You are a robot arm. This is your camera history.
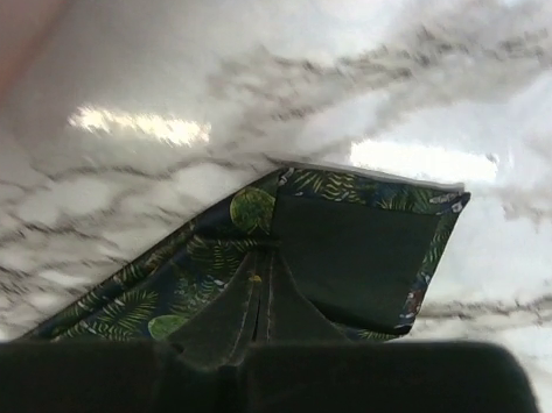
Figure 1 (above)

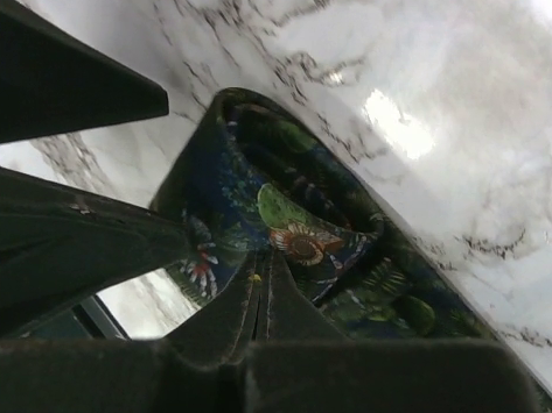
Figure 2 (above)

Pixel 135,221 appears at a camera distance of 122 millimetres.
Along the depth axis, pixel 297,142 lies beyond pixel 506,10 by 36 millimetres.
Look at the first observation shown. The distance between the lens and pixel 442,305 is 163 millimetres.
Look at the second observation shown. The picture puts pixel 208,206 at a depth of 148 millimetres.
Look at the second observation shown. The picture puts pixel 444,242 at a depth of 157 millimetres.
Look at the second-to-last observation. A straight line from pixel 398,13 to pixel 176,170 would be 76 millimetres long.
